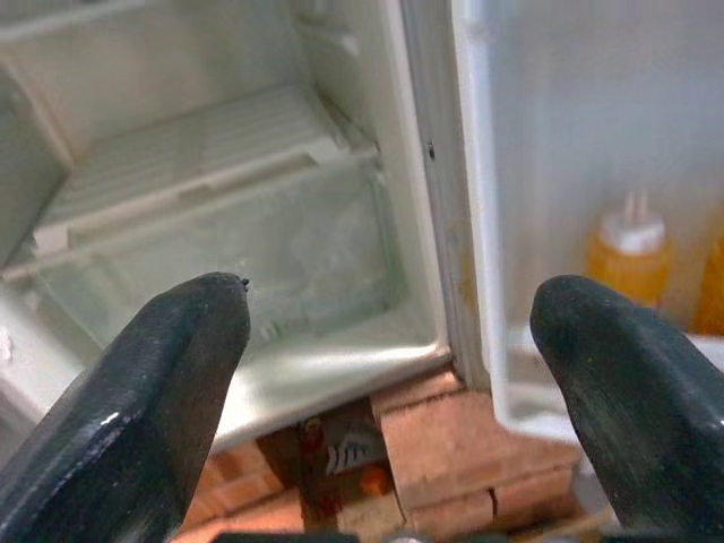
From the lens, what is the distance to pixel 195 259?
494mm

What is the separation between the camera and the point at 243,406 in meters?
0.545

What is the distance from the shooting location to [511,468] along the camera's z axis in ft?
1.671

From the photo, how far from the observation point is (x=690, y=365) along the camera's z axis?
64mm

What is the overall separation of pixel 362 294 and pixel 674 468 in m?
0.531

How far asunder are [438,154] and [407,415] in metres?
0.325

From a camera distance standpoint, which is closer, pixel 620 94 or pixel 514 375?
pixel 620 94

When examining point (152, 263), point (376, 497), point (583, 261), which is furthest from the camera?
point (376, 497)

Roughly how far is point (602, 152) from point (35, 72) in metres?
0.643

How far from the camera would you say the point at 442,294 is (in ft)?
1.564

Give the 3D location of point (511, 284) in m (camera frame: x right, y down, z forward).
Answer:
(0.109, 0.006, 0.335)

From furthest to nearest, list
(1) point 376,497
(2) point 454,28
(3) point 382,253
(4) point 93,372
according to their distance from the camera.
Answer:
1. (1) point 376,497
2. (3) point 382,253
3. (2) point 454,28
4. (4) point 93,372

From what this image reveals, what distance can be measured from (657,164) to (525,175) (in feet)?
0.282

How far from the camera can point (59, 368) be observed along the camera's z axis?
1.538ft

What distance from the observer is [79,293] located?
1.551 ft

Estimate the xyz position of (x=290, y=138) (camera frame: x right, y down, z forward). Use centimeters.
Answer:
(-7.6, -14.5, 48.3)

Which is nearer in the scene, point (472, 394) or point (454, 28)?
point (454, 28)

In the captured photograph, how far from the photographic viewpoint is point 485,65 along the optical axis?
0.770 feet

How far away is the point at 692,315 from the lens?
1.105 ft

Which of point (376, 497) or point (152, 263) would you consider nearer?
point (152, 263)

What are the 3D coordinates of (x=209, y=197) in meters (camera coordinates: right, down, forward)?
(-0.153, -0.079, 0.460)

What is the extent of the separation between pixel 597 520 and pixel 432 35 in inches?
22.47

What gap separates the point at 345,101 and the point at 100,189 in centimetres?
28.5
